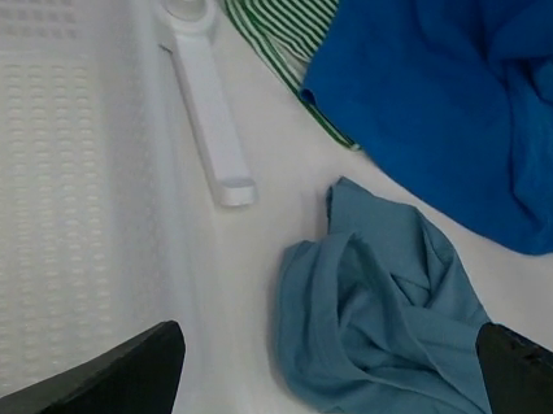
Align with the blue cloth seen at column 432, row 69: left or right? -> Right.
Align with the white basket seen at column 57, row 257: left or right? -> Left.
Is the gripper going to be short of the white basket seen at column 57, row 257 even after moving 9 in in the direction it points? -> No.
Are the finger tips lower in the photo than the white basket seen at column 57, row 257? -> Yes.
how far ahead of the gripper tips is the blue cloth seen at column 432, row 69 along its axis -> 39.6 cm.
